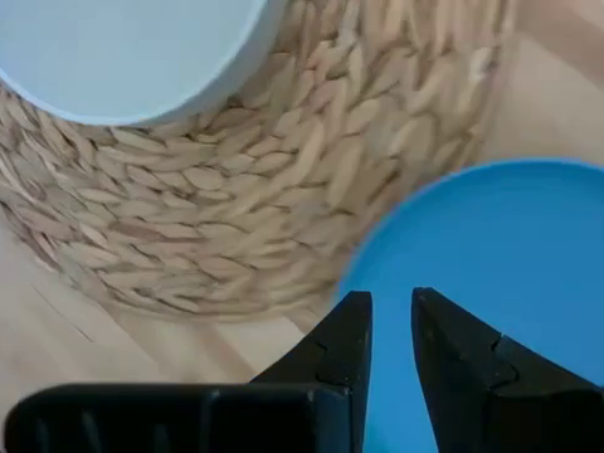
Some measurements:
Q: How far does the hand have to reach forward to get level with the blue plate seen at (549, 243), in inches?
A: About 4.1 in, forward only.
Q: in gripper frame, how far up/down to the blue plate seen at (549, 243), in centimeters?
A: It's 2.7 cm down in the gripper's frame.
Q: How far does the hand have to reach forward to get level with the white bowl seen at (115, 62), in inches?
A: About 4.1 in, forward only.
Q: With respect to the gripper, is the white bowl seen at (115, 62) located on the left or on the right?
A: Going by the photo, left.
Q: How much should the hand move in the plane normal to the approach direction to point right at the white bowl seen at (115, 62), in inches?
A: Shift 4.8 in left and 2.4 in up.
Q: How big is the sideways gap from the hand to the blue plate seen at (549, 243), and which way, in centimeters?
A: Approximately 9.1 cm right.
